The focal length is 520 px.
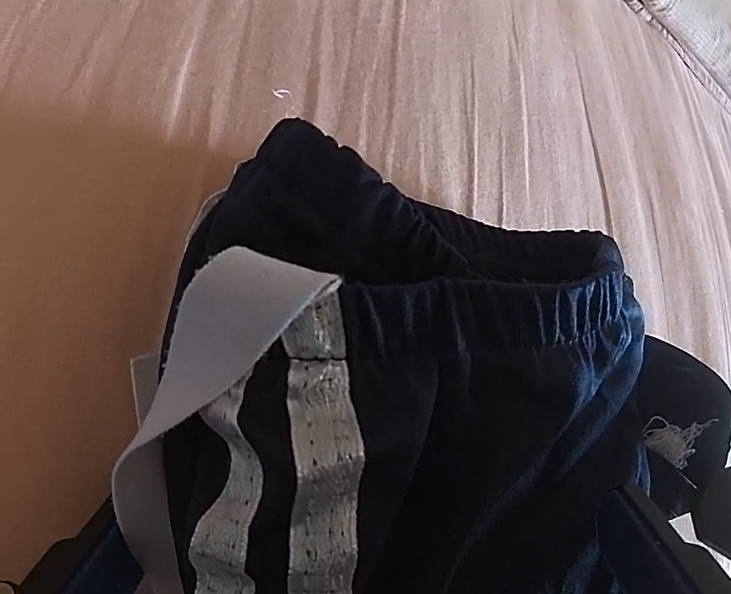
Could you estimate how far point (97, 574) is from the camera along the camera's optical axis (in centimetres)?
7.3

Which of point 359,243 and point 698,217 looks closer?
point 359,243

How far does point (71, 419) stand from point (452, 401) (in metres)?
0.079

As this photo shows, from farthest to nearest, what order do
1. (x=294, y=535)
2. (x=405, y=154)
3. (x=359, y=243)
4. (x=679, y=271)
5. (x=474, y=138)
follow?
(x=679, y=271), (x=474, y=138), (x=405, y=154), (x=359, y=243), (x=294, y=535)

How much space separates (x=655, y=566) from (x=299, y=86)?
15.1cm

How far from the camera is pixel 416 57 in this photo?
177 mm

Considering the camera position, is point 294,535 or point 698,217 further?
point 698,217

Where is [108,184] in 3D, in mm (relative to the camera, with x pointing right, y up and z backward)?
(-61, 27, -112)

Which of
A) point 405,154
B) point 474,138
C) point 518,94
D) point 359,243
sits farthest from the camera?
point 518,94

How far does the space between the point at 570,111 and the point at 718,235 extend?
19.5cm

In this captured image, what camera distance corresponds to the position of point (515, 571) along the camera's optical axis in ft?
0.330

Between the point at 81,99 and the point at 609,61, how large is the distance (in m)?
0.311

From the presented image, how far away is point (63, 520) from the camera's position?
0.296 feet

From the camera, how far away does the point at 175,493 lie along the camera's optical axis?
84 millimetres

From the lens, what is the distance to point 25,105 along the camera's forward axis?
104 millimetres

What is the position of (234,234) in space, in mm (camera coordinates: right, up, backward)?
(-25, 12, -97)

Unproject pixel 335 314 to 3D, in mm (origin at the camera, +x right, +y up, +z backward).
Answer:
(-5, -3, -79)

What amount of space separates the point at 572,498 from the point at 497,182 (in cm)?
11.7

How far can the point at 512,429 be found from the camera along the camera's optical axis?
0.088m

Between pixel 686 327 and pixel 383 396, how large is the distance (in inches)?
10.28

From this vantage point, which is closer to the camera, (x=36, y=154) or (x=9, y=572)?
(x=9, y=572)

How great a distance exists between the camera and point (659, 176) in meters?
0.290

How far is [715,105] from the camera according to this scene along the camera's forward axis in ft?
1.416
